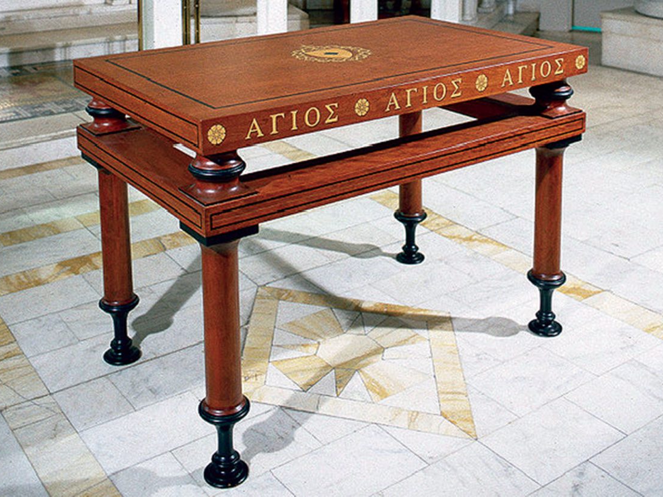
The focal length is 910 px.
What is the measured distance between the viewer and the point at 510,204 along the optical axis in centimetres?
444

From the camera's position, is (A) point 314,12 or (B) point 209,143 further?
(A) point 314,12

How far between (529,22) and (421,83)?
7.05 m

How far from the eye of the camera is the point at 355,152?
2.49m

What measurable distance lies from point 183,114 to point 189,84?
32 centimetres

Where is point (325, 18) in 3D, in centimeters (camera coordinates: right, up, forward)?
(-6, 234, 923)

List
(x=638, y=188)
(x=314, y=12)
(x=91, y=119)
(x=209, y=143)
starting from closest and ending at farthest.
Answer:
1. (x=209, y=143)
2. (x=638, y=188)
3. (x=91, y=119)
4. (x=314, y=12)

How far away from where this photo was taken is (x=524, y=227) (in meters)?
4.15

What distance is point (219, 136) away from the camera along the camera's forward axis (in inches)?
80.0

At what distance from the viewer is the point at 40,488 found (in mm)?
2387

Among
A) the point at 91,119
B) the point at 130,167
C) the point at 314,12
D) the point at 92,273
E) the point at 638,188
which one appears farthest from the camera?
the point at 314,12

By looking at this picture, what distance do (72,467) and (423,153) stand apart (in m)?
1.29

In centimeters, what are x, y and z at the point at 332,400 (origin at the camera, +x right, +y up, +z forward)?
(0, -47, 278)

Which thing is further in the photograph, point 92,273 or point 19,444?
point 92,273

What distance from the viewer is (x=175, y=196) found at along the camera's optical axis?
7.20 feet

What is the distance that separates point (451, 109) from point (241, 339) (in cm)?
106

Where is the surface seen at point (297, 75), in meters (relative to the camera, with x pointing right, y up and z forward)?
(-0.09, 0.47, 2.47)

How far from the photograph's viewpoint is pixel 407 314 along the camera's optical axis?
3.31 meters

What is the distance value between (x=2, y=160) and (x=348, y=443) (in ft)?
10.9

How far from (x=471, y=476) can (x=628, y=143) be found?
3.53 metres

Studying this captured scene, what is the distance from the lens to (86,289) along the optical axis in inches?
140

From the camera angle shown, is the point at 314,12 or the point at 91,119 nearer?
the point at 91,119

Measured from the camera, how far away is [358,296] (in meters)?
3.46
